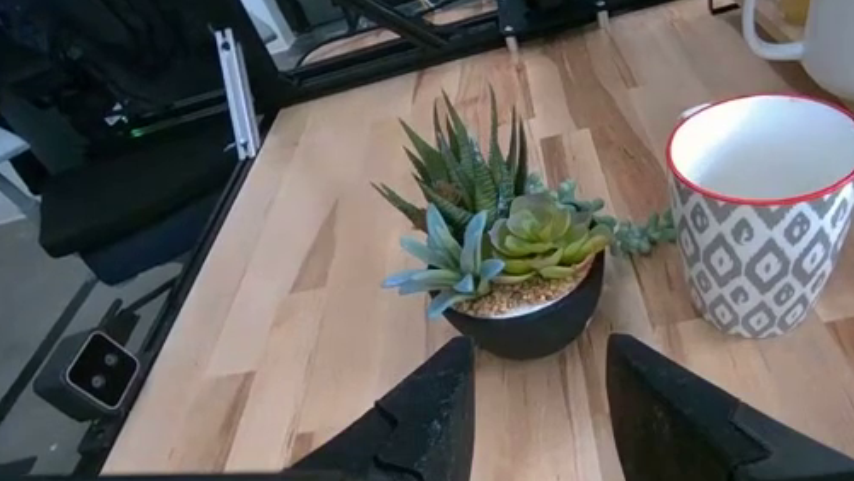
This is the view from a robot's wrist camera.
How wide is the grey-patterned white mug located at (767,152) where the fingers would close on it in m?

Maybe 0.077m.

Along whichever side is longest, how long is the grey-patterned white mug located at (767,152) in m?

That's around 0.122m.

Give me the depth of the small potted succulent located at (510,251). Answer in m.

0.282m.

